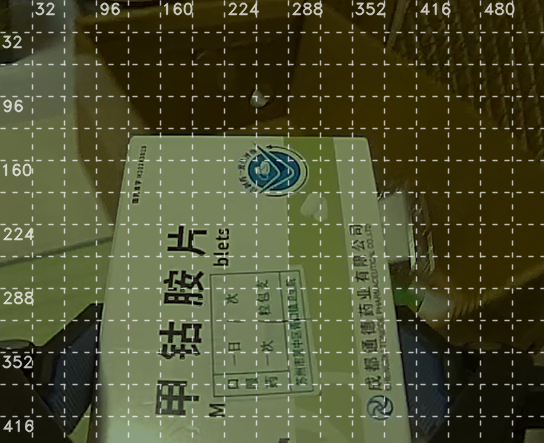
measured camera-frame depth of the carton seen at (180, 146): 16.7 cm
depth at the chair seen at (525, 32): 76.1 cm
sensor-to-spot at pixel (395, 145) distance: 46.6 cm
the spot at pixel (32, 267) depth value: 40.1 cm
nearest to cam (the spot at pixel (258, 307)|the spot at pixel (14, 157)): the spot at pixel (258, 307)
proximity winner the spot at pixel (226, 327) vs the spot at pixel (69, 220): the spot at pixel (226, 327)
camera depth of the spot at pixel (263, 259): 14.7 cm
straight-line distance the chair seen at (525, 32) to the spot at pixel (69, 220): 64.5 cm
